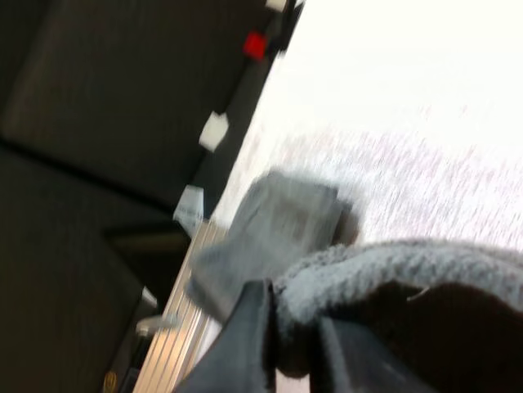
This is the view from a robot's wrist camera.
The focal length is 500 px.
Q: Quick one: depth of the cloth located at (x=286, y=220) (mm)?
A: Somewhere near 437 mm.
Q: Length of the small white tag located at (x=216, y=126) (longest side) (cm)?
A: Maybe 8.8 cm.
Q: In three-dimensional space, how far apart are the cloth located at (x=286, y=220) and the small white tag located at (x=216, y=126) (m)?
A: I'd say 0.749 m.
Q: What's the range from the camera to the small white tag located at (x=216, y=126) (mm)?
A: Somewhere near 1148 mm.
